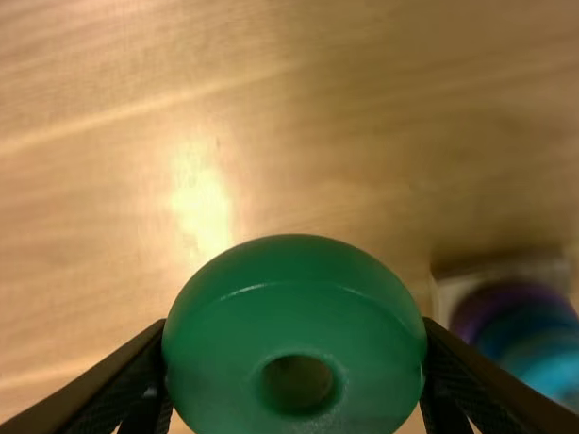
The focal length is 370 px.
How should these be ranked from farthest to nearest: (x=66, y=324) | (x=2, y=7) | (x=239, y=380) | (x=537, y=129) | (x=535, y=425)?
(x=66, y=324) → (x=537, y=129) → (x=2, y=7) → (x=239, y=380) → (x=535, y=425)

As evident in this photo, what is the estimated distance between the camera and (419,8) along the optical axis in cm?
19.4

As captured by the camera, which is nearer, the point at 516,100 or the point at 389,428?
the point at 389,428

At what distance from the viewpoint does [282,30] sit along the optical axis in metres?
0.198

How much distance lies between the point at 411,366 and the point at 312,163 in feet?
0.540

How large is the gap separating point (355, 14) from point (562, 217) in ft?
0.615

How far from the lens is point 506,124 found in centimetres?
21.8

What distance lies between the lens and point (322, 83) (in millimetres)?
208

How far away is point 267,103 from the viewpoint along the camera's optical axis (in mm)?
212

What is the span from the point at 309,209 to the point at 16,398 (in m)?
0.282

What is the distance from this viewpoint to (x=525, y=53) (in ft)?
0.665

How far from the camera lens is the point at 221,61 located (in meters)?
0.203

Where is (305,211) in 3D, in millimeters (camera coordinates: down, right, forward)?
(-3, 10, 237)

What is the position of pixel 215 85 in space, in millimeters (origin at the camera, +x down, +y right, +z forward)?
(-74, -42, 208)

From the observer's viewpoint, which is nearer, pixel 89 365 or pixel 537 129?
pixel 537 129

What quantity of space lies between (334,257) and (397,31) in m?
0.172

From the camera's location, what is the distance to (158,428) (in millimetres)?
67
